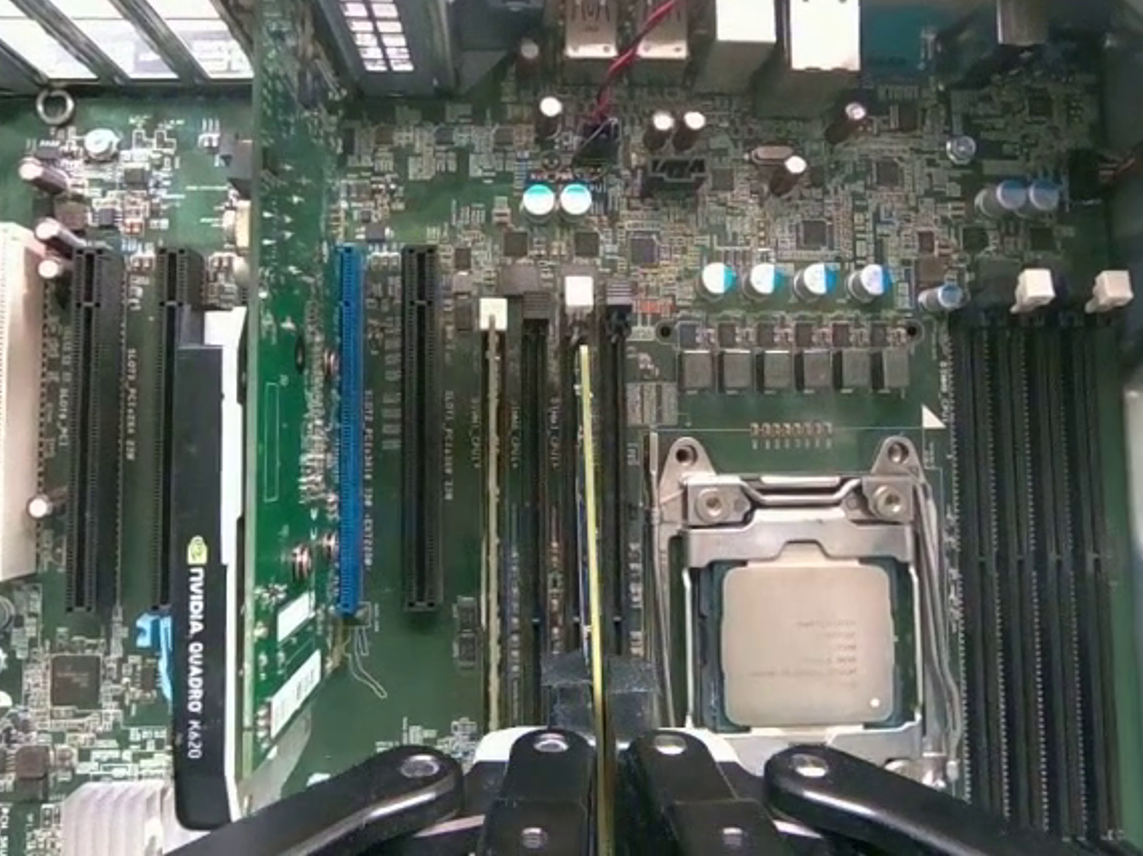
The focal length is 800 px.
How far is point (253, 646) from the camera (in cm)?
13.1
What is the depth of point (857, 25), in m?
0.186
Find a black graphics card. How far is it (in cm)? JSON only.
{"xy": [197, 596], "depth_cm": 13.2}
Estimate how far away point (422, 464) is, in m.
0.200
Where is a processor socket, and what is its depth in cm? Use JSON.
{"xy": [803, 638], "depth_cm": 19.8}
